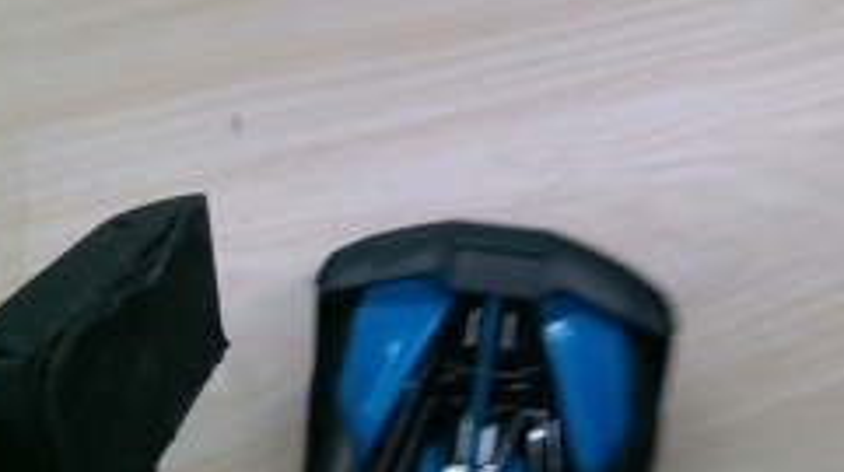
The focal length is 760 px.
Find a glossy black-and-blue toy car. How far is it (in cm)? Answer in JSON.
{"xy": [492, 344], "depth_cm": 13.9}
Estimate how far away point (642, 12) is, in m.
0.21
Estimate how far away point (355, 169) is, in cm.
19.5
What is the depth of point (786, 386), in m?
0.17
